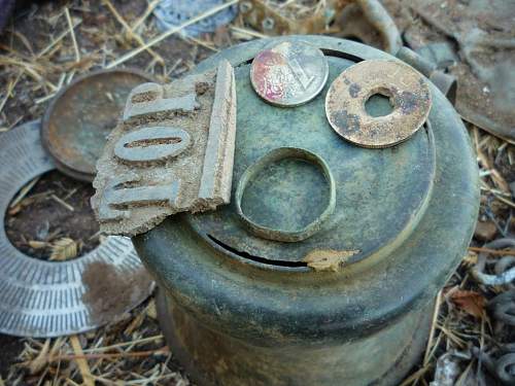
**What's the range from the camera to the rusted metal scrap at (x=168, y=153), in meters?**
Roughly 0.201 m.

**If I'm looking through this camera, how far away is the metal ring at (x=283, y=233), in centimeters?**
Its depth is about 18.7 cm.

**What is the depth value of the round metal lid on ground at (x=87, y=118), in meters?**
Approximately 0.320 m.

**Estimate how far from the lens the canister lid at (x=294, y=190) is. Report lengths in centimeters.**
Its depth is about 19.8 cm.

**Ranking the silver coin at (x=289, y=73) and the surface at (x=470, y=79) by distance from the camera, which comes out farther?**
I think the surface at (x=470, y=79).

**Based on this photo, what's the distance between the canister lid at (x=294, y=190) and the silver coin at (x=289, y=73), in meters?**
0.034 m

